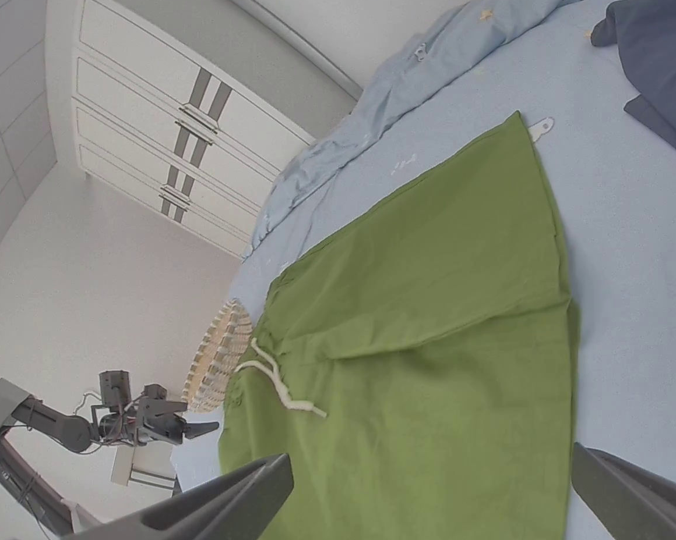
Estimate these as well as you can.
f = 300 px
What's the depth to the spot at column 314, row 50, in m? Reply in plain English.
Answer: 1.53 m, roughly.
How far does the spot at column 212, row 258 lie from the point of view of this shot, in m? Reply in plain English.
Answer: The spot at column 212, row 258 sits about 2.84 m away.
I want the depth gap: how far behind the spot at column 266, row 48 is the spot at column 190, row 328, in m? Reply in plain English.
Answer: About 1.45 m further away.
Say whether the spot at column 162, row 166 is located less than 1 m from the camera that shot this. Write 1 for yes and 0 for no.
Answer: 0
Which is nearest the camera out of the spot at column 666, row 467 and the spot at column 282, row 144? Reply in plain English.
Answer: Pretty sure it's the spot at column 666, row 467.
